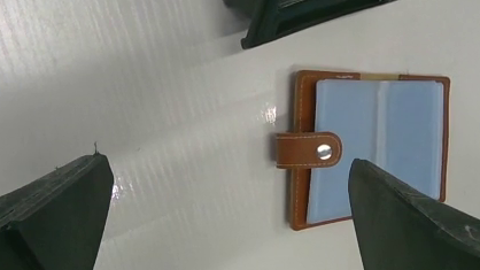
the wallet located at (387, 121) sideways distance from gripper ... right by 11cm
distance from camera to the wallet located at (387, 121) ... 32cm
